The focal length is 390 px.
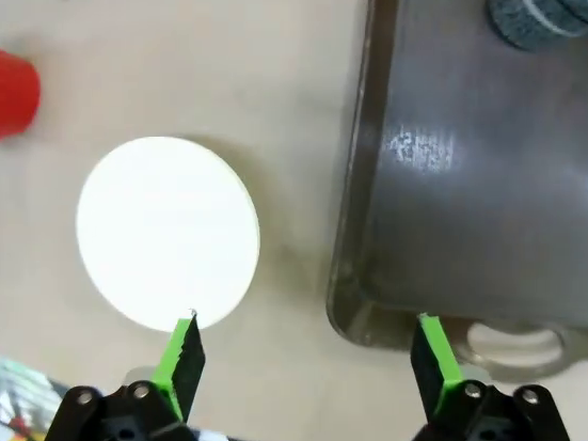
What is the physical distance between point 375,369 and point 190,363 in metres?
0.187

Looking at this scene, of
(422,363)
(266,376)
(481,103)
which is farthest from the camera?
(266,376)

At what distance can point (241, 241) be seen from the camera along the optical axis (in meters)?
0.202

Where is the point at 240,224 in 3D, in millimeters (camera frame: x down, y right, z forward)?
(2, -28, 201)

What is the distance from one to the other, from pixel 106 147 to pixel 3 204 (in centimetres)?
12.9

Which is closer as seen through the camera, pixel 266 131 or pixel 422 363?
pixel 422 363

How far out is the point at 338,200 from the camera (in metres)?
0.241

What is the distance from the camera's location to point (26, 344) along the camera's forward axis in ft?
1.010

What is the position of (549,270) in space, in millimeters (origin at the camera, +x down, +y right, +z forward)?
(36, 180, 231)

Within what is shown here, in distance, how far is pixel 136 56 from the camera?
23.4 centimetres

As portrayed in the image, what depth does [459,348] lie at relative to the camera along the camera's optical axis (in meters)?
0.235

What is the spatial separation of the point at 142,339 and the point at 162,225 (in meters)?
0.127

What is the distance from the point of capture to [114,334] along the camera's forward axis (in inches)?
11.29

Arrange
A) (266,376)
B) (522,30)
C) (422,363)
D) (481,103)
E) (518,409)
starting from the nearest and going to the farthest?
(518,409) < (422,363) < (522,30) < (481,103) < (266,376)

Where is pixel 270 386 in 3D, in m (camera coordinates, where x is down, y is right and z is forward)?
(0.127, -0.018, 0.280)

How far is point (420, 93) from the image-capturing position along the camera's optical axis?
0.217 meters

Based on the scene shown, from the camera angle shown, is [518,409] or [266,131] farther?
[266,131]

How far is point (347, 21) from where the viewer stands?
8.45 inches

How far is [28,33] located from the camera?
0.237 meters

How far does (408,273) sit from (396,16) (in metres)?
0.163

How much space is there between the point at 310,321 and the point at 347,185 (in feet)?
0.347

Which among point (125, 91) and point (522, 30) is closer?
point (522, 30)
